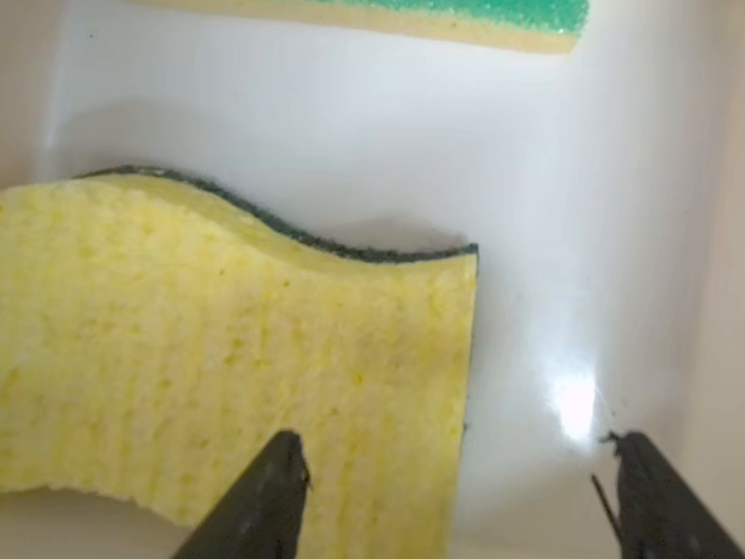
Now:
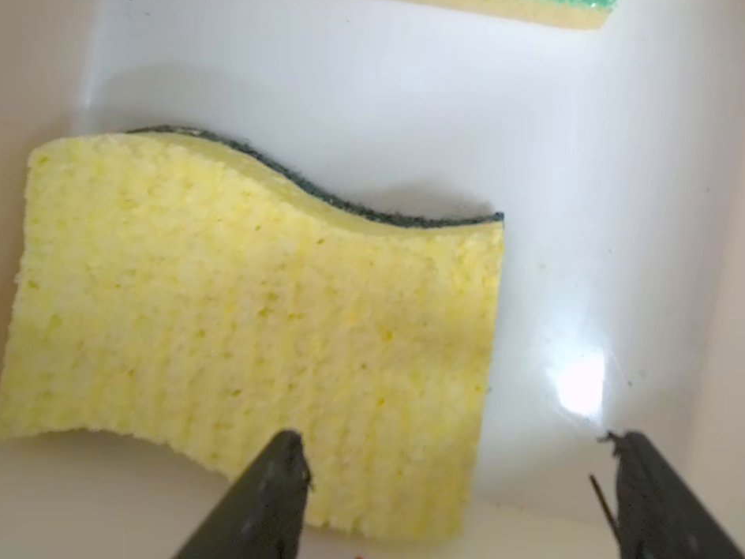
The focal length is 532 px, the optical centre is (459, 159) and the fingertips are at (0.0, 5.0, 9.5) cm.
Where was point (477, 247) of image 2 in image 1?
[448, 284]
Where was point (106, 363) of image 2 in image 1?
[68, 417]
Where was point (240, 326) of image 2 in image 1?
[206, 374]
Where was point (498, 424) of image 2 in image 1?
[478, 462]
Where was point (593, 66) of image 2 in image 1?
[565, 90]
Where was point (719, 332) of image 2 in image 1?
[701, 361]
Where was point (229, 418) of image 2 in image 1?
[196, 470]
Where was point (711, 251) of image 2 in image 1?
[691, 277]
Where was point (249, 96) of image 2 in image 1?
[214, 131]
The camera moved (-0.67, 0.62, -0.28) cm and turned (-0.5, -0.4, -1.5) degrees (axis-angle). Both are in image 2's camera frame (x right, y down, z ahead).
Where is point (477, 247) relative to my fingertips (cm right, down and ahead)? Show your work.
In image 1: (448, 284)
Lens distortion: small
Corrected for the turn = (448, 284) rotated by (0.5, 0.4, 1.5) degrees = (449, 279)
Disparity in y = 279 - 247 = 32 px
Pixels from centre = 279 - 159 = 120 px
Depth = (focal length * move down - pixels from centre * move ahead) / disparity = (532 * 0.62 - 120 * (-0.28)) / 32 = (329.84 - (-33.6)) / 32 = 363.44 / 32 = 11.4 cm
Right of the camera ~ 0.4 cm
Down from the camera ~ 1.7 cm
From the fingertips = (right, down, depth) - fingertips = (0.4, 1.7, 11.4) - (0.0, 5.0, 9.5) = (0.4, -3.3, 1.9) cm
If I closed now, would that point be between the fingertips? no
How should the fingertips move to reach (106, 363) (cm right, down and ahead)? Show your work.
In image 1: (68, 417)
Lens distortion: small
Corrected for the turn = (68, 417) rotated by (0.5, 0.4, 1.5) degrees = (69, 400)
Disparity in x = 69 - 106 = -37 px
Pixels from centre = 69 - 459 = -390 px
Depth = (focal length * move right - pixels from centre * move ahead) / disparity = (532 * (-0.67) - (-390) * (-0.28)) / (-37) = (-356.44 - 109.2) / (-37) = -465.64 / (-37) = 12.6 cm
Right of the camera ~ -8.4 cm
Down from the camera ~ 4.5 cm
From the fingertips = (right, down, depth) - fingertips = (-8.4, 4.5, 12.6) - (0.0, 5.0, 9.5) = (-8.4, -0.5, 3.1) cm
If I closed now, would that point be between the fingertips? no
